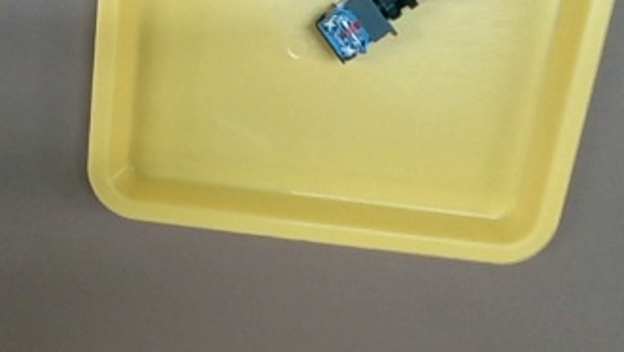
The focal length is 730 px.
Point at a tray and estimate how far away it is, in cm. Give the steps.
Position in the image: (430, 146)
Endpoints: (99, 14), (595, 74)
Span in the image = √((595 − 99)² + (74 − 14)²) = 500 px
Real span ≈ 33.1 cm
Distance from the camera = focal length × real span / span in the image = 730 × 33.1 / 500 = 48.3 cm
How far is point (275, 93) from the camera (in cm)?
52.1
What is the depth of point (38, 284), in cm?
56.8
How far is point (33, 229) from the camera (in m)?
0.556
